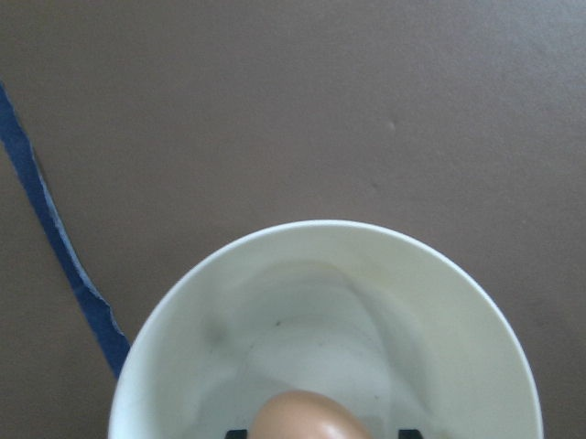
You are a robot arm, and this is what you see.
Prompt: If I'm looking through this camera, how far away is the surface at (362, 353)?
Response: Maybe 16.9 centimetres.

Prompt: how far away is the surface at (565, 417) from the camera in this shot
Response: Close to 17.3 centimetres.

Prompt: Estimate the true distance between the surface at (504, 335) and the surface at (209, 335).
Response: I get 10.1 centimetres.

